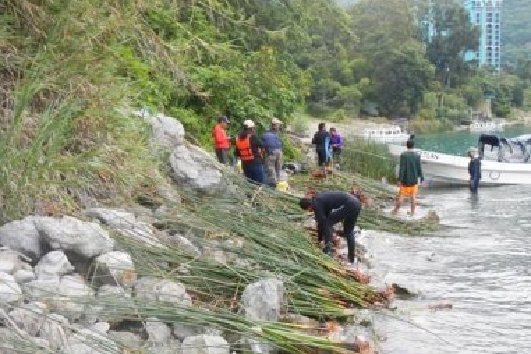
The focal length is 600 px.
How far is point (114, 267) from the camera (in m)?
4.637
